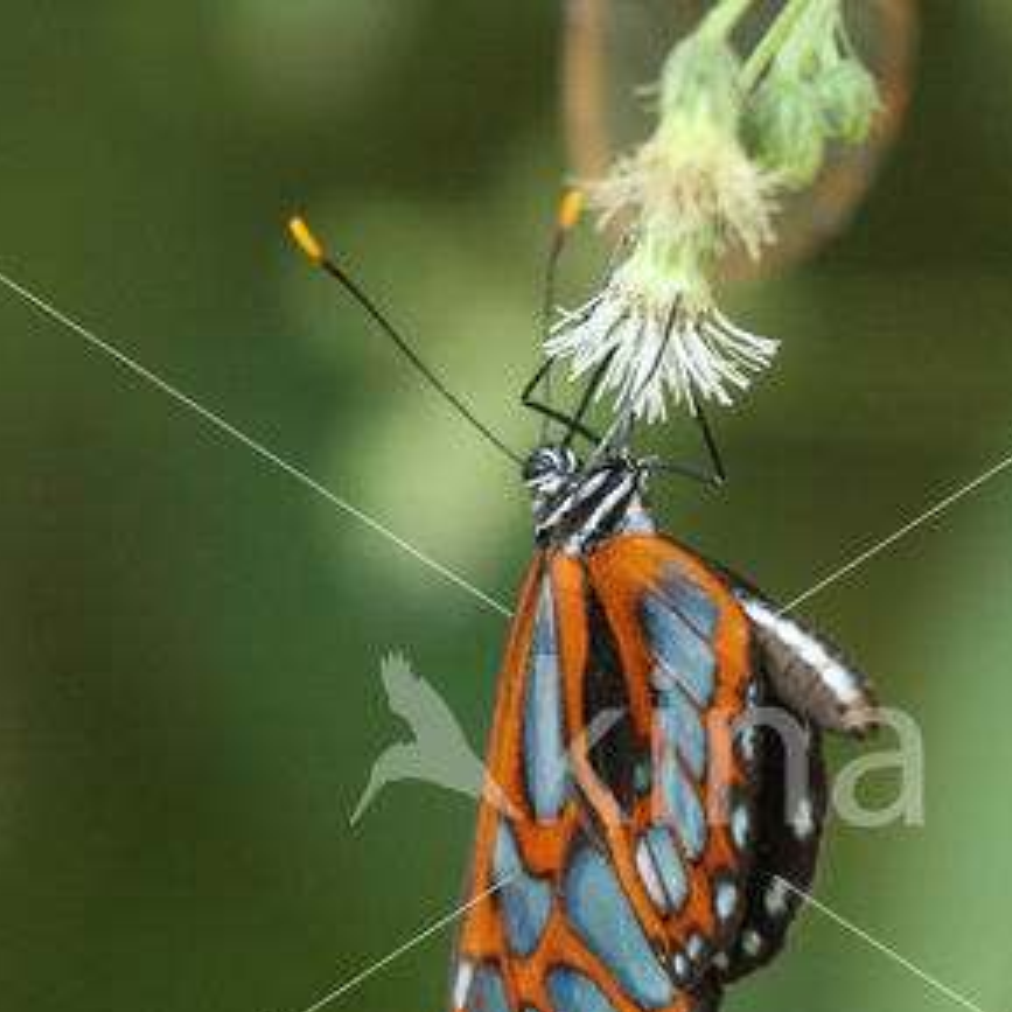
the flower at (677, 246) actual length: 0.017 meters
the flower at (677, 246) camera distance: 0.128 meters
